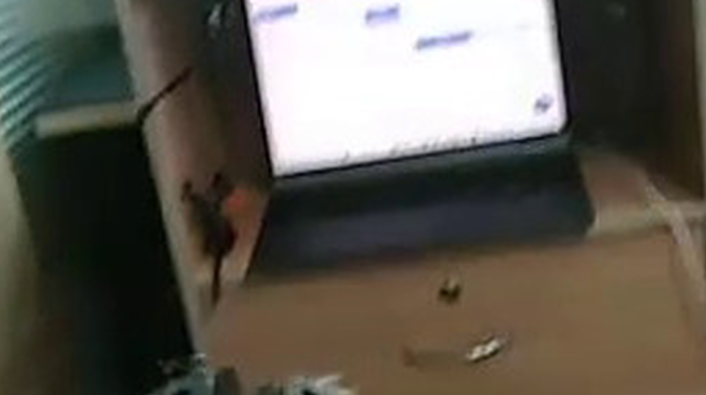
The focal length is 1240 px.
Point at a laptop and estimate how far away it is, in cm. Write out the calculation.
Position in the image: (413, 105)
Opposite edges: (264, 126), (560, 84)
Apparent size = sqrt((560 - 264)^2 + (126 - 84)^2) = 299 px
True size ≈ 31.3 cm
Depth = focal length * true size / apparent size = 1240 * 31.3 / 299 = 129.8 cm
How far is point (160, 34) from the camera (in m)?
1.192
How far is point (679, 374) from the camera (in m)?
1.161
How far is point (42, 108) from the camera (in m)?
1.638
